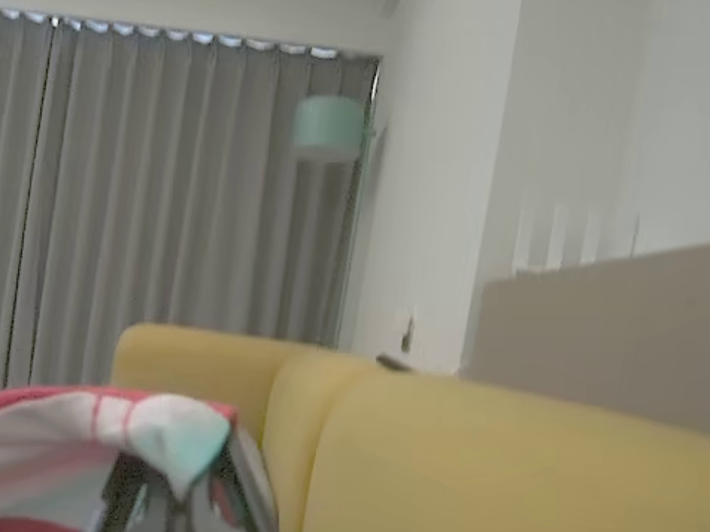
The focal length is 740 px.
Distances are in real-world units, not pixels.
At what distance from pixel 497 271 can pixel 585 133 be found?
0.34 m

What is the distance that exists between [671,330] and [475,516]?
1.627 feet

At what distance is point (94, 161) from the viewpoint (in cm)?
344.5

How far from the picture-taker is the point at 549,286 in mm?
1380

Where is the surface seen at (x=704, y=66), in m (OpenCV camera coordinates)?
(0.612, -0.350, 1.566)

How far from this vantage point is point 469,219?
183.6cm

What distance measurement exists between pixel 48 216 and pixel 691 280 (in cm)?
303.1

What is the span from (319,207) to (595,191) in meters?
1.98

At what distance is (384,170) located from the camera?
3070mm

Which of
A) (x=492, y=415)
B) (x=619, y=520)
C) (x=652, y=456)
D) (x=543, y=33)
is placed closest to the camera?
(x=619, y=520)

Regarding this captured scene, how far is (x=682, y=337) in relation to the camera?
37.97 inches

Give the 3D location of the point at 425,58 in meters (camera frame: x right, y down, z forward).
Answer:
(0.215, -0.683, 2.715)

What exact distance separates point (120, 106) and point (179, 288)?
0.91 meters

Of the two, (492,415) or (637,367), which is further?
(637,367)

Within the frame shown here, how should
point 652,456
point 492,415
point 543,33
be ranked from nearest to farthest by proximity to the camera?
point 652,456 → point 492,415 → point 543,33

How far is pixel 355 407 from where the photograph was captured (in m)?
1.23

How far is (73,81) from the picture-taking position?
3466 millimetres

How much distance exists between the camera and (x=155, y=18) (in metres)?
3.54

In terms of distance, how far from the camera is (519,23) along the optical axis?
1.77 metres

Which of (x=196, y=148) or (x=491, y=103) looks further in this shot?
(x=196, y=148)

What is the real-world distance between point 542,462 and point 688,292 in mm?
477

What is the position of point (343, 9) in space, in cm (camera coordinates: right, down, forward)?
(-7.6, -117.3, 368.5)

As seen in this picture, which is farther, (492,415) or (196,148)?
(196,148)
